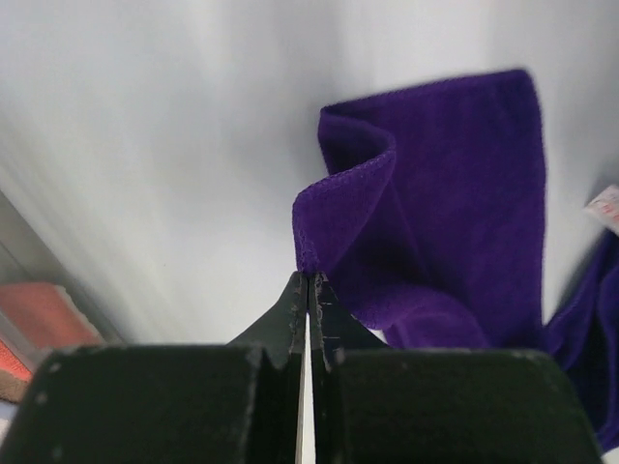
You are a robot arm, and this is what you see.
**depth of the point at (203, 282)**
about 10.3 inches

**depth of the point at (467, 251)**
about 10.0 inches

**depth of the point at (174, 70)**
about 8.4 inches

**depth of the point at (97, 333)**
about 10.0 inches

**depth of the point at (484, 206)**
about 9.6 inches

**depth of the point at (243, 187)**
about 9.4 inches

